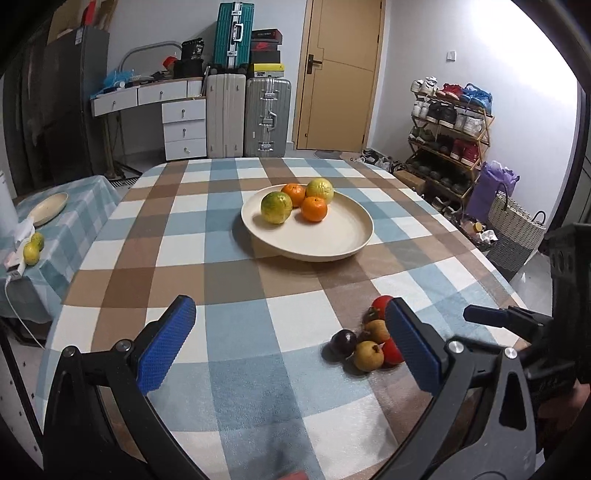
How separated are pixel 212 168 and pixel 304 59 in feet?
6.65

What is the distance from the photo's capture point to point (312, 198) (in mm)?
349

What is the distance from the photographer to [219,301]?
0.22 m

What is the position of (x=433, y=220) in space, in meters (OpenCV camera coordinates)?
(0.308, -0.023, 0.419)

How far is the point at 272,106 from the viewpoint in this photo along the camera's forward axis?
1.55 meters

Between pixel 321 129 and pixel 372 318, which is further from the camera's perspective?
pixel 321 129

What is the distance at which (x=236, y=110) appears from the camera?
151.2 centimetres

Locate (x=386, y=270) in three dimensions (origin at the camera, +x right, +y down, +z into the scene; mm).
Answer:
(130, 52, 285)

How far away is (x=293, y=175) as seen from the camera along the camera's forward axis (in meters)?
0.53

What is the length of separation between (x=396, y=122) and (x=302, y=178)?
218.7 cm

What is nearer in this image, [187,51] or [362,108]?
[187,51]

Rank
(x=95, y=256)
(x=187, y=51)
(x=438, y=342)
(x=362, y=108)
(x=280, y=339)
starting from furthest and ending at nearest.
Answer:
(x=362, y=108), (x=187, y=51), (x=95, y=256), (x=280, y=339), (x=438, y=342)

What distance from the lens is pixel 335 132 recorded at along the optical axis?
2.37 meters

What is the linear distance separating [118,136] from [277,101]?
1.54m

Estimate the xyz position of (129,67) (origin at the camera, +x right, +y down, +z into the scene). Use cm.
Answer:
(-144.8, -147.9, 124.5)

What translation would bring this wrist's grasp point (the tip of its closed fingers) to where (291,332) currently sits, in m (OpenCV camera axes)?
(0.002, 0.061, 0.072)

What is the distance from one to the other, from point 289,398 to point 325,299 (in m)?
0.12

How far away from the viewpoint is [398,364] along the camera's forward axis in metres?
0.17

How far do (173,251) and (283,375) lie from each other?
209 mm

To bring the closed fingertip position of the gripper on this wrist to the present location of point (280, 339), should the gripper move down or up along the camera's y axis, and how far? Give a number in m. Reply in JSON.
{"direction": "down", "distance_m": 0.066}

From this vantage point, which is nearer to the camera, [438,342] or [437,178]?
[438,342]

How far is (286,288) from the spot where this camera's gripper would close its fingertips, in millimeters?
121

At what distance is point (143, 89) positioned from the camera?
1164mm

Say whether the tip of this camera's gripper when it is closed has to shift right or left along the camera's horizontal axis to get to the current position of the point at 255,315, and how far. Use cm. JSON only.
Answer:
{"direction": "left", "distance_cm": 3.4}

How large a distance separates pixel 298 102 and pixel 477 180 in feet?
5.88

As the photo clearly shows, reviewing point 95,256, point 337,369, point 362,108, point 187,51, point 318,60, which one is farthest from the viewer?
point 362,108

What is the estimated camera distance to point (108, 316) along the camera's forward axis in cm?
17.5
